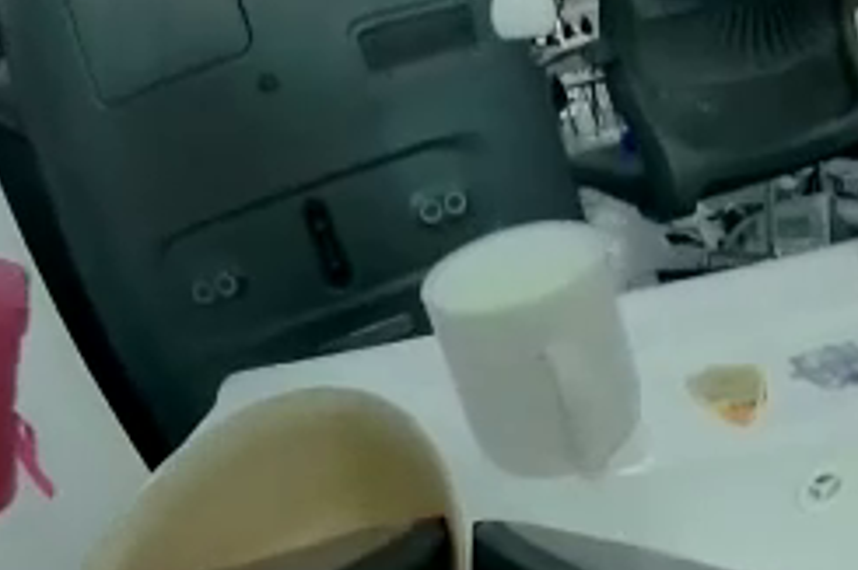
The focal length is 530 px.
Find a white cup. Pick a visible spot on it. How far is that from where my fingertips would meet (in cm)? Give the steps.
Where the fingertips would meet: at (421, 505), depth ≈ 10.7 cm
White cup: at (534, 344), depth ≈ 19.7 cm
Forward = object depth - fingertip depth = 19.7 - 10.7 = 9.0 cm
Right of the fingertips ≈ 3.7 cm
Down from the fingertips ≈ -2.0 cm
Straight-line distance = sqrt(forward^2 + right^2 + down^2) = sqrt(9.0^2 + 3.7^2 + (-2.0)^2) = 9.9 cm
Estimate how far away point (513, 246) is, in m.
0.244
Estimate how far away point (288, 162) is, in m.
0.474
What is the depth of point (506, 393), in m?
0.214
